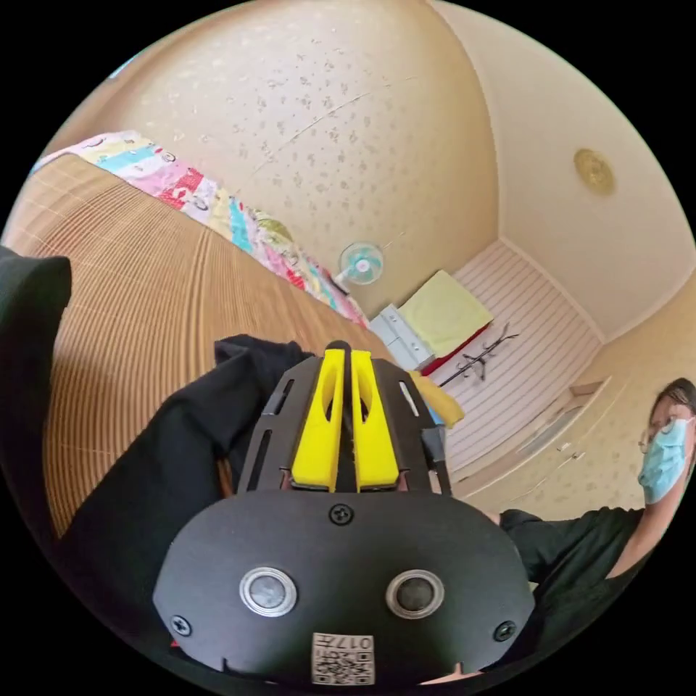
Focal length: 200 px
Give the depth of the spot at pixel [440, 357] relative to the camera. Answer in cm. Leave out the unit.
228.6
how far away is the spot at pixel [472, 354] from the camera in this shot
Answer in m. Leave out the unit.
2.318
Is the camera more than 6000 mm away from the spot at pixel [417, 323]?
no
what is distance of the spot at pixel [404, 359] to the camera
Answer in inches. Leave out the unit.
91.6
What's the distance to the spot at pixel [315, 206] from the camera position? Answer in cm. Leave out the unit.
125.0
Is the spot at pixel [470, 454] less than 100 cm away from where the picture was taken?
no
